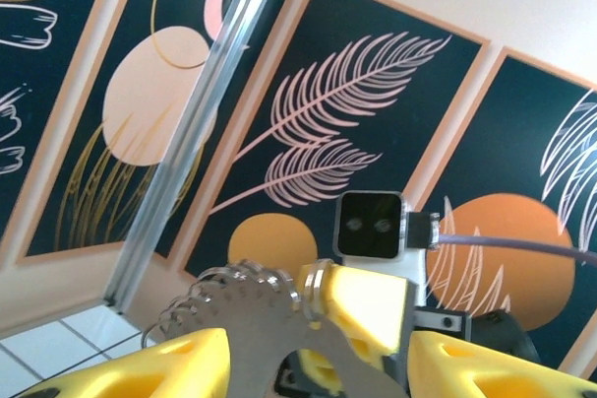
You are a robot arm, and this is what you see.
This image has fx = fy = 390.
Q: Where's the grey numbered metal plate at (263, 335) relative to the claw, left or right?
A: left
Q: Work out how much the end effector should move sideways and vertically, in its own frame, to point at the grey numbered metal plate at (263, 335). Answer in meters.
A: 0.022 metres left, then 0.043 metres down
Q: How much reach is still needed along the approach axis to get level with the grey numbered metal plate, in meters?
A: 0.048 metres
